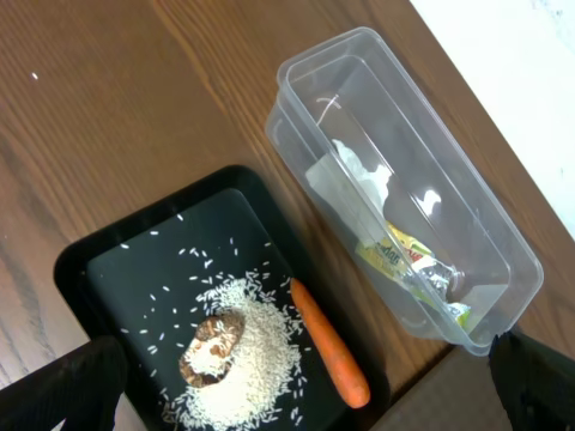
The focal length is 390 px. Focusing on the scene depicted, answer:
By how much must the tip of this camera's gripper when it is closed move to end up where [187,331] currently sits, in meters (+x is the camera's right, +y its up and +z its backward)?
(-0.094, -0.071, -0.261)

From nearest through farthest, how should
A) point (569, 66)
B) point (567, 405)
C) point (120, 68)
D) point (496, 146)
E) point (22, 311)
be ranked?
point (567, 405)
point (22, 311)
point (120, 68)
point (569, 66)
point (496, 146)

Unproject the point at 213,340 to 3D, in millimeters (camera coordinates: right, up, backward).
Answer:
(-64, -109, -341)

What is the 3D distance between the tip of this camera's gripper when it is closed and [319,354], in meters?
0.313

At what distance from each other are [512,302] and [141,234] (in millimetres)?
369

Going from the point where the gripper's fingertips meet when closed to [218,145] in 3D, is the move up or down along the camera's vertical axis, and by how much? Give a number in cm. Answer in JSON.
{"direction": "up", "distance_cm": 10.7}

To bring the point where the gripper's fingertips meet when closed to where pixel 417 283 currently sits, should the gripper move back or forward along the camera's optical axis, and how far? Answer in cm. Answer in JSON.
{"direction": "forward", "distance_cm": 24.6}

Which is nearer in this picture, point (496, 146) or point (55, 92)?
point (55, 92)

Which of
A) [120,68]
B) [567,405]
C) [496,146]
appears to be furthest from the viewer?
[496,146]

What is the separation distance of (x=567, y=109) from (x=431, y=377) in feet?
1.239

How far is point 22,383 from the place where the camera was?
0.069 m

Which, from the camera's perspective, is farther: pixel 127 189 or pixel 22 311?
pixel 127 189

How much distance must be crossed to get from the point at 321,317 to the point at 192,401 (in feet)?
0.447

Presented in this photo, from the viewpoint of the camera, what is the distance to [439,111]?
0.534 metres

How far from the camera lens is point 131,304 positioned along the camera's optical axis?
0.348 m

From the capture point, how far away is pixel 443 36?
0.559 meters

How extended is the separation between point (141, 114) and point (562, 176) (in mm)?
550

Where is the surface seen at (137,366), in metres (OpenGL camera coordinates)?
(-0.128, -0.129, -0.337)

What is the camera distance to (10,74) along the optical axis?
36.6 centimetres

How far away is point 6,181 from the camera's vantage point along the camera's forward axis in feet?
1.126

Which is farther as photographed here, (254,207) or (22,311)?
(254,207)

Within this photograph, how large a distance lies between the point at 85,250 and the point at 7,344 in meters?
0.089

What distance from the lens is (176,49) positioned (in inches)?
16.78

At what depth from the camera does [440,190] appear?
431mm

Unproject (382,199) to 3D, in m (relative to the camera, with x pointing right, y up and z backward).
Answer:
(0.114, 0.019, -0.458)

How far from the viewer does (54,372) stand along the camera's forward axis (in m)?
0.073

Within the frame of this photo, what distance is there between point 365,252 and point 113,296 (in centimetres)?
23.6
